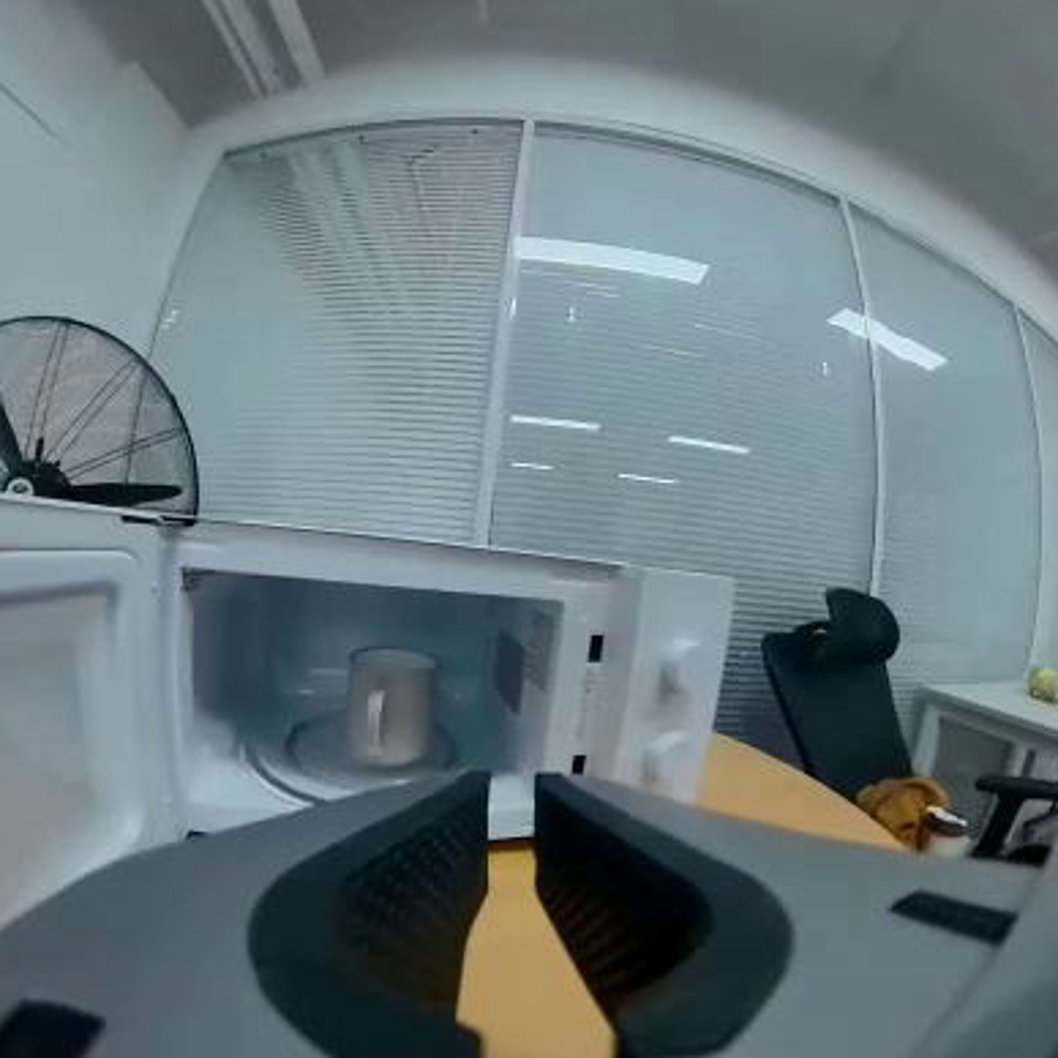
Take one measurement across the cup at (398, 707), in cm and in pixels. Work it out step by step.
Physical span ≈ 7.4 cm
Opposite edges: (347, 705), (431, 709)
Apparent span = sqrt((431 - 347)^2 + (709 - 705)^2) = 84 px
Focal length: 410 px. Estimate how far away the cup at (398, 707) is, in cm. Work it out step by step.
Depth = focal length * physical span / apparent span = 410 * 7.4 / 84 = 36.1 cm
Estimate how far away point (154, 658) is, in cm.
21.9
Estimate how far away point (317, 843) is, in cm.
6.6
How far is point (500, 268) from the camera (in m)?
0.921
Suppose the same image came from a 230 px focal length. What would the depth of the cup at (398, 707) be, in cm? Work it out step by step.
Depth = focal length * physical span / apparent span = 230 * 7.4 / 84 = 20.3 cm
